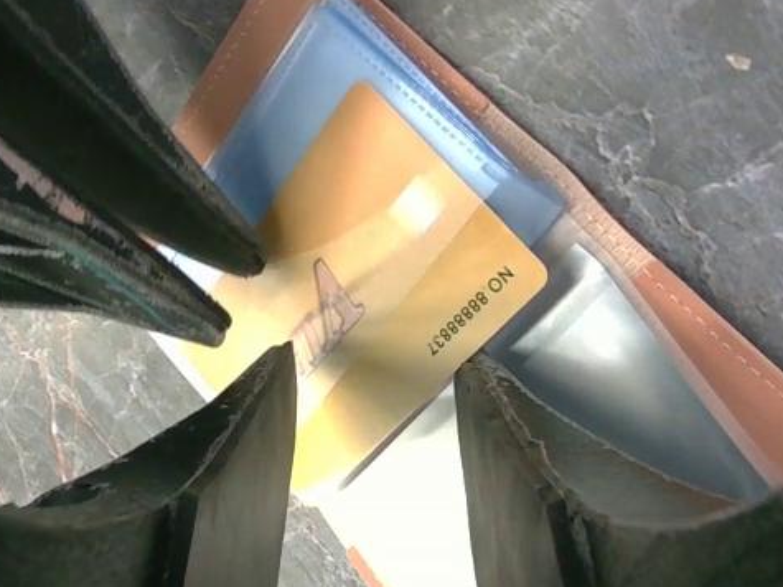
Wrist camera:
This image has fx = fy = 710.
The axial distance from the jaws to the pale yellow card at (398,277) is 1.1 cm.
